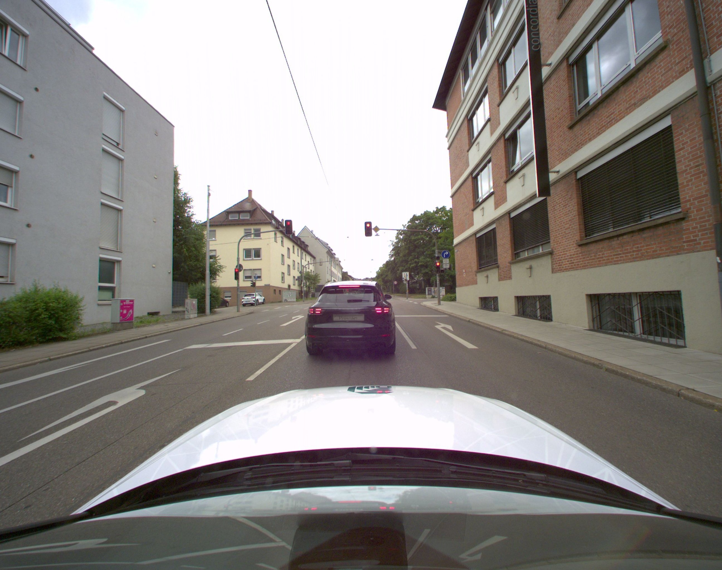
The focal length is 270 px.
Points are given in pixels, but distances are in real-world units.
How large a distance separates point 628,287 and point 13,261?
783 inches

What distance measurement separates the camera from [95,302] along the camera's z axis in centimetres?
1284

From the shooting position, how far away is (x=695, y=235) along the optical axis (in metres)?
5.31

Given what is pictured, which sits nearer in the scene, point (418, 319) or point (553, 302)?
point (553, 302)

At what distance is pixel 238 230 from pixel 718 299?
137ft

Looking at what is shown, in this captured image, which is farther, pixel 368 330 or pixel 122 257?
pixel 122 257

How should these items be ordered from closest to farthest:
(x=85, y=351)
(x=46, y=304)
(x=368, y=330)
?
(x=368, y=330)
(x=85, y=351)
(x=46, y=304)

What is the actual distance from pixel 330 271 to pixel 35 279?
217 ft

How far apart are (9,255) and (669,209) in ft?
66.1

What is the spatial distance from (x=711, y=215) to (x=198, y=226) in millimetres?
25631

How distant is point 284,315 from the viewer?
15995 millimetres

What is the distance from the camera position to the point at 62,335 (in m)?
8.99

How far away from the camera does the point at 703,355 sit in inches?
194

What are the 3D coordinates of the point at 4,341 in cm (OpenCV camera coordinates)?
(-1034, 164, 773)

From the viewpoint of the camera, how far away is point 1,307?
25.8 feet

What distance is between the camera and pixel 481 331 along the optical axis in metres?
8.95

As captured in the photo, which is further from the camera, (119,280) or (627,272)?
(119,280)

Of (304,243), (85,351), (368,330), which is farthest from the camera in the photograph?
(304,243)

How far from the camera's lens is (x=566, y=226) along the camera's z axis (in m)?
8.72

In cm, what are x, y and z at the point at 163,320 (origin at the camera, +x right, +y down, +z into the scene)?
(-1047, 190, 1393)

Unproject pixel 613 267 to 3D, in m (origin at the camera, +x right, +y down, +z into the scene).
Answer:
(6.47, -0.42, 7.07)

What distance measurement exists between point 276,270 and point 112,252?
26.4 metres

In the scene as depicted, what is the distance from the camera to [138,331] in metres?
10.8
